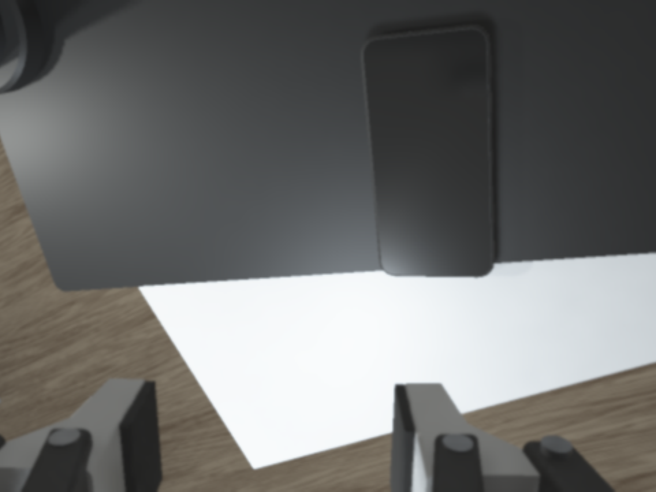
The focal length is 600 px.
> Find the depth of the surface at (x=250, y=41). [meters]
Roughly 0.380 m from the viewpoint.
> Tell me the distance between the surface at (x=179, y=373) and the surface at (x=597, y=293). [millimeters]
I get 1543 mm.
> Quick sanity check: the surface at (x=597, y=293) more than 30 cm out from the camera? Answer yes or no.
yes
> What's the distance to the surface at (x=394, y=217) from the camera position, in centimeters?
It's about 38.7 cm away.
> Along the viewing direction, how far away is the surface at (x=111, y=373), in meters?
Somewhere near 1.838 m.
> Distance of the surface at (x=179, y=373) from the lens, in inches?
69.2 in, roughly.
